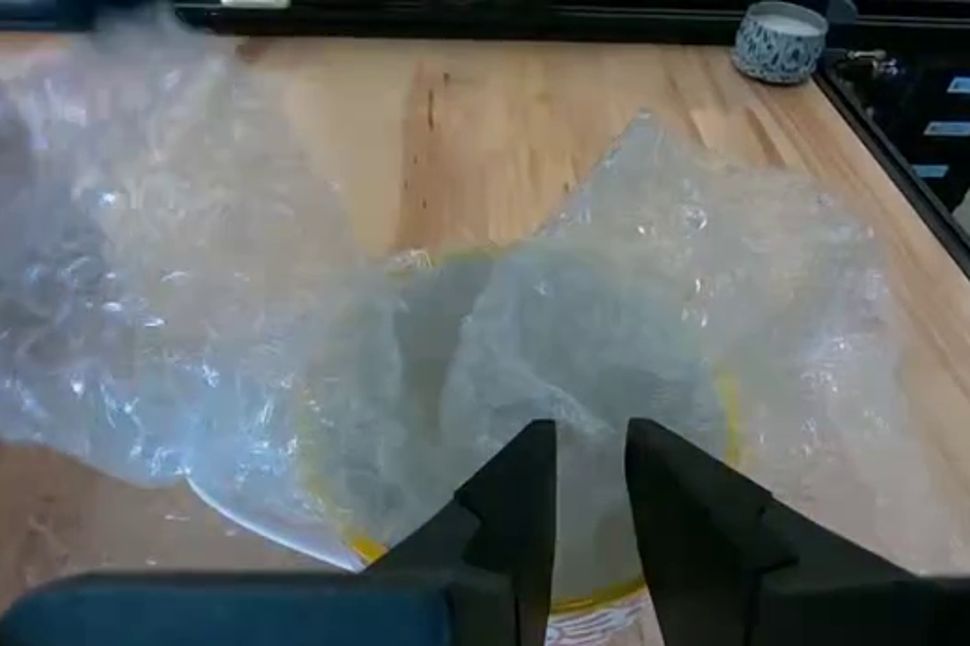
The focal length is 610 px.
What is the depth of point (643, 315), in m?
0.162
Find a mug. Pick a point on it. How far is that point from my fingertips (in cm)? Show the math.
Where the fingertips would meet: pixel (593, 446), depth ≈ 11.0 cm
Mug: pixel (782, 28), depth ≈ 44.0 cm
Ahead = object depth − fingertip depth = 44.0 − 11.0 = 33.0 cm
Right of the fingertips ≈ 17.0 cm
Down from the fingertips ≈ -24.9 cm
Total distance = √(ahead² + right² + down²) = √(33.0² + 17.0² + (-24.9)²) = 44.7 cm
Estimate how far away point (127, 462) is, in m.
0.218
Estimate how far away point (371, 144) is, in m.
0.363
